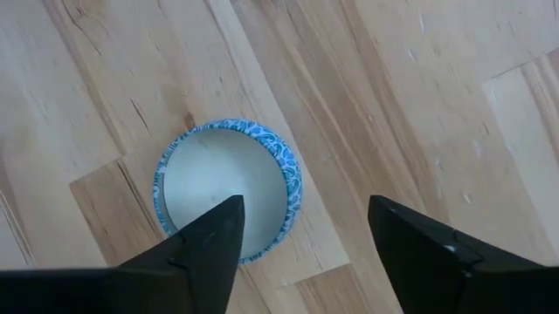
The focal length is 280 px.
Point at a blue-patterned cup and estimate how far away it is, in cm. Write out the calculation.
Location: (230, 158)
Endpoints: (161, 158), (297, 213)
Size in pixels = √((297 - 161)² + (213 - 158)²) = 147 px
Physical size ≈ 6.0 cm
Distance from the camera = focal length × physical size / size in pixels = 280 × 6.0 / 147 = 11.4 cm
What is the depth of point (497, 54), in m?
0.125
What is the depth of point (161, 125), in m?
0.153
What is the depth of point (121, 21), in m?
0.151
